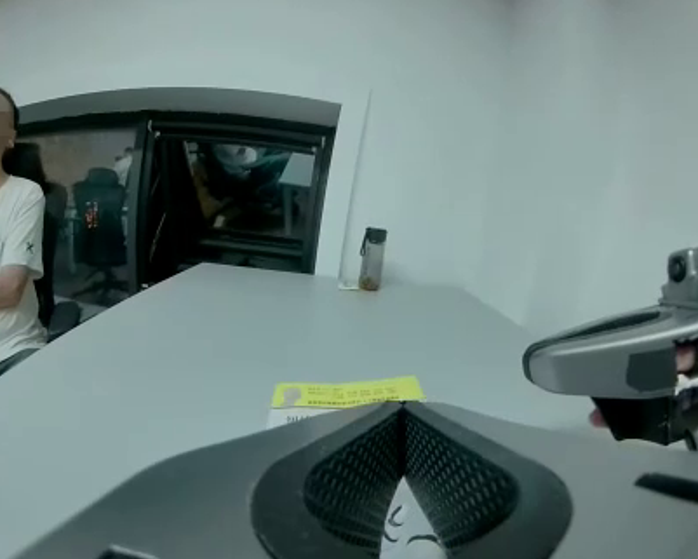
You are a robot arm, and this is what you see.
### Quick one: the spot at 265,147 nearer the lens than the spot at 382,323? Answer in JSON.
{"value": false}

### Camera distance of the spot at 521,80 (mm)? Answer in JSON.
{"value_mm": 733}

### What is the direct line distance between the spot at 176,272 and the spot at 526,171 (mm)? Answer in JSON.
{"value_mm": 1784}

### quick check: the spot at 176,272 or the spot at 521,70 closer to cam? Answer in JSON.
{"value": "spot at 521,70"}

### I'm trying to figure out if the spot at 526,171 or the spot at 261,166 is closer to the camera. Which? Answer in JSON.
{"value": "spot at 526,171"}

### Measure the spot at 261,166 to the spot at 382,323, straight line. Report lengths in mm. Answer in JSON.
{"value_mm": 1043}

